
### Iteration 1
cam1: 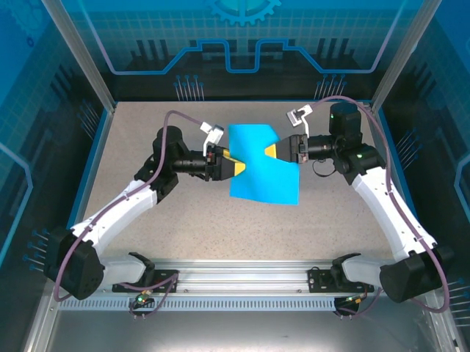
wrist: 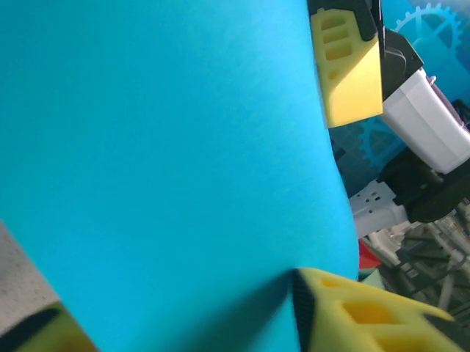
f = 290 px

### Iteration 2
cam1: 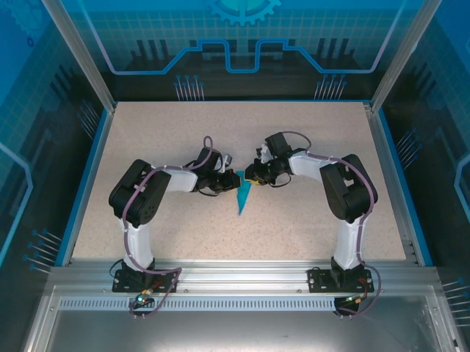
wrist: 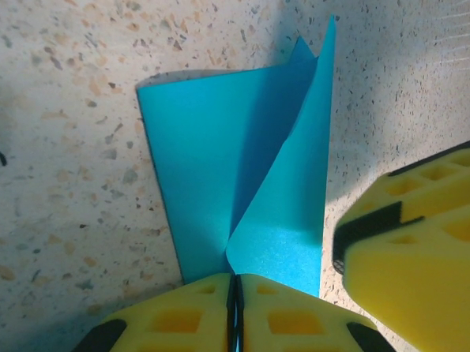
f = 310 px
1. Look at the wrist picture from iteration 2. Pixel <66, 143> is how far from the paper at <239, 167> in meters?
0.049 m
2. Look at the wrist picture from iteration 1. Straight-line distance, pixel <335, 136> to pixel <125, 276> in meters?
0.634 m
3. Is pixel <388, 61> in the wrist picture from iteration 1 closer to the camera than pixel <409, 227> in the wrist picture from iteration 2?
Nope
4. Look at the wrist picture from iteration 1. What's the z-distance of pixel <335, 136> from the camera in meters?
0.636 m
